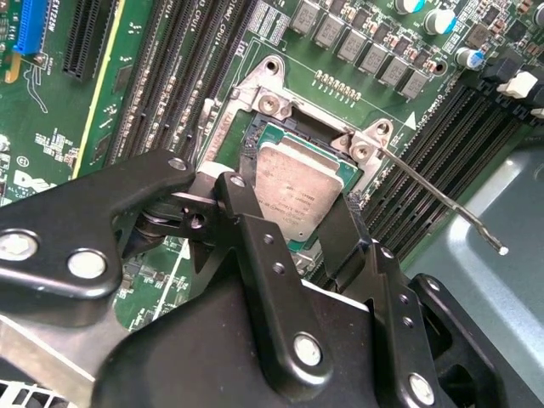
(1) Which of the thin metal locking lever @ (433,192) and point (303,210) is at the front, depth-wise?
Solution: the thin metal locking lever @ (433,192)
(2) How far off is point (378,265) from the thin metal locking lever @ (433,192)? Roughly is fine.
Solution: about 3 cm
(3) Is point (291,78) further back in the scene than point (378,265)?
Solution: yep
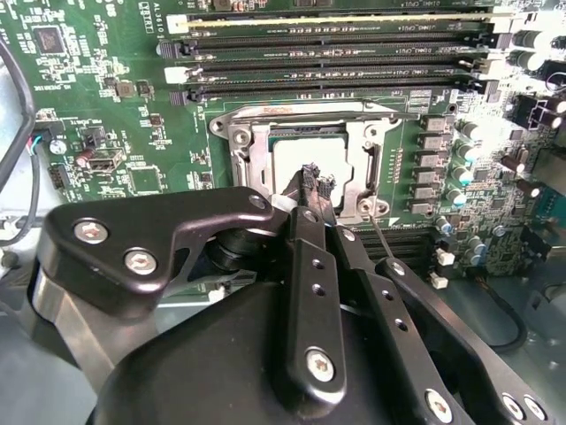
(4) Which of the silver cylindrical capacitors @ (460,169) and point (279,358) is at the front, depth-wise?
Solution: point (279,358)
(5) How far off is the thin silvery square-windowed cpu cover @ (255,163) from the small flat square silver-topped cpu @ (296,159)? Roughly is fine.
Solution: about 2 cm
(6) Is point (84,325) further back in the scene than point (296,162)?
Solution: nope
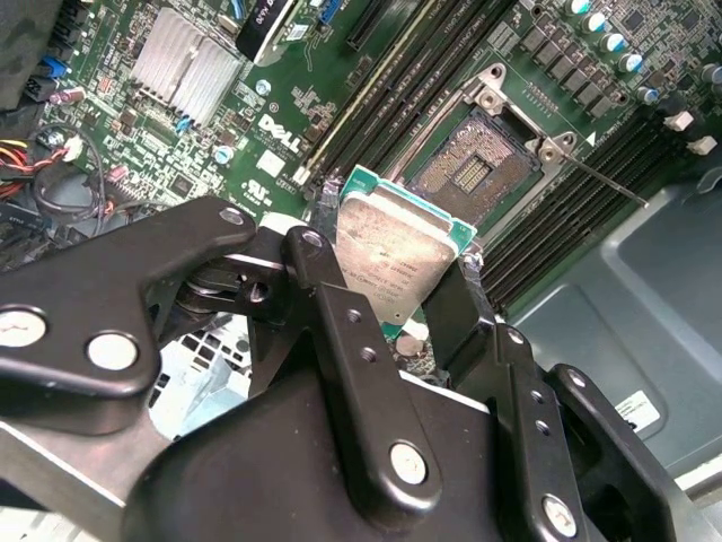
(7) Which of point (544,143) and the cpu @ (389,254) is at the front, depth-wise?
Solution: the cpu @ (389,254)
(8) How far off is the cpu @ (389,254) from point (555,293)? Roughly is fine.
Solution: about 18 cm
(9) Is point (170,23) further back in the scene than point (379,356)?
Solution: yep
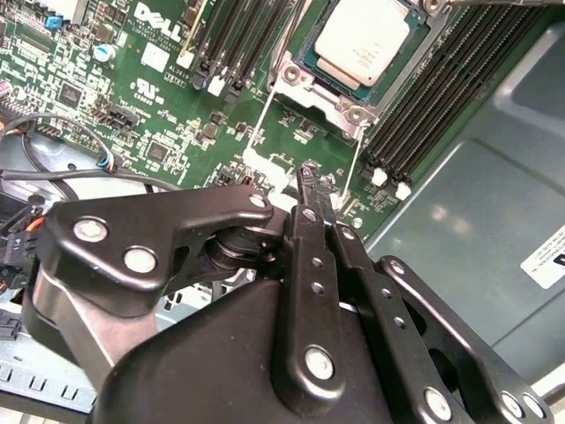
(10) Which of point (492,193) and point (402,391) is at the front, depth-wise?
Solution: point (402,391)
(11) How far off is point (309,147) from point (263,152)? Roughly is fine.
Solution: about 3 cm
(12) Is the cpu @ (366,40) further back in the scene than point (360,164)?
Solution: nope
